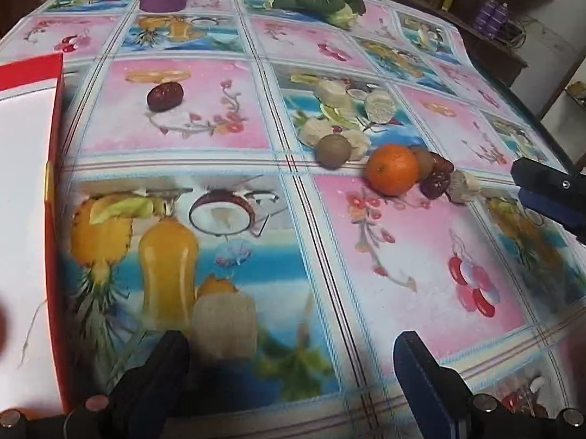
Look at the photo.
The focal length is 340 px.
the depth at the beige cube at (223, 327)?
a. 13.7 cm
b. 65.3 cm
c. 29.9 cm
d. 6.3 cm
a. 13.7 cm
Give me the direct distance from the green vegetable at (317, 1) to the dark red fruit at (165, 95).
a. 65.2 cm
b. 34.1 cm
b. 34.1 cm
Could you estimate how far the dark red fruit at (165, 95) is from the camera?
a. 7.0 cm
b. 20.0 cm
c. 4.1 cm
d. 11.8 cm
b. 20.0 cm
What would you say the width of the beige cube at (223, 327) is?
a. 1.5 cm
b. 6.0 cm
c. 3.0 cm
c. 3.0 cm
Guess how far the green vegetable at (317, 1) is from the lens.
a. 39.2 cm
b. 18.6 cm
a. 39.2 cm
